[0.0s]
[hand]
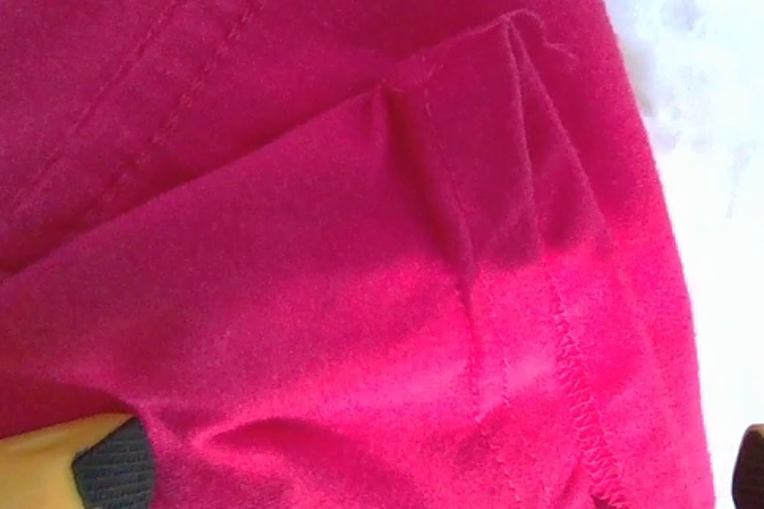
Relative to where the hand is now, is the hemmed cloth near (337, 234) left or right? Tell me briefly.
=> The hemmed cloth near (337, 234)? left.
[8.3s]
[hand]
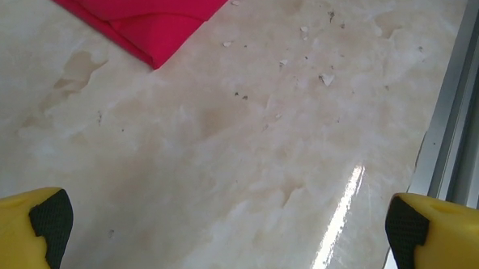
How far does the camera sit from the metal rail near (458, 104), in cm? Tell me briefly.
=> Roughly 30.7 cm.
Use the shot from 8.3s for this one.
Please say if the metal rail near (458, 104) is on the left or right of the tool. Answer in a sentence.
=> For the metal rail near (458, 104), it's right.
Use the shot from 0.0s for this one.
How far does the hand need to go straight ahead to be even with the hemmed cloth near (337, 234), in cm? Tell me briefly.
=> Approx. 2.8 cm.
